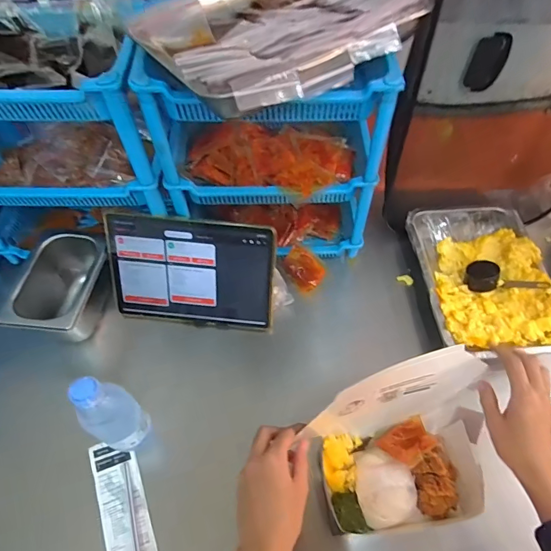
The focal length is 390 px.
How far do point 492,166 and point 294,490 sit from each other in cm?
76.2

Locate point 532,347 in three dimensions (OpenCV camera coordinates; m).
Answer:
(0.388, 0.111, 0.554)

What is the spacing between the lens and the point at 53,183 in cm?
62.3

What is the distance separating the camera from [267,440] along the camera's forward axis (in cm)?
41.4

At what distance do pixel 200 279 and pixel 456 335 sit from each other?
40.2 centimetres

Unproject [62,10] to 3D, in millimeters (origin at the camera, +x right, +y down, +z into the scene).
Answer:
(-275, -337, 584)

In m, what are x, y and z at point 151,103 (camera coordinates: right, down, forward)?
(-0.137, -0.186, 0.479)

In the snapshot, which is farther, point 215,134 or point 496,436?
point 215,134

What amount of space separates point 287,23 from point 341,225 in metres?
0.351

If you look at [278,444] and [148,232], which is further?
[148,232]

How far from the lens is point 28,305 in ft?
2.183

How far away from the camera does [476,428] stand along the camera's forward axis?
472 millimetres

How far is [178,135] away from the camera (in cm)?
63.1

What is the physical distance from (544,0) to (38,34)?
28.16 inches

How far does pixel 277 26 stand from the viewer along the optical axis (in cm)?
48.4

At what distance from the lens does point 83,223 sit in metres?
0.794

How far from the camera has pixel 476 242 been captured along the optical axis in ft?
2.292

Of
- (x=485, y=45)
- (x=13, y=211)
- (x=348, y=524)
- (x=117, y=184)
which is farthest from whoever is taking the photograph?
(x=13, y=211)

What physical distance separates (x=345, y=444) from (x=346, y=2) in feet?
1.792

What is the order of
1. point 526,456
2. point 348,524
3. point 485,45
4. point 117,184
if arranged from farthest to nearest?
point 485,45
point 117,184
point 348,524
point 526,456

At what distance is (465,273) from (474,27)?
376mm

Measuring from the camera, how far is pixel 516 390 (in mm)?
411

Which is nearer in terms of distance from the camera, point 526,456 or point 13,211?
point 526,456
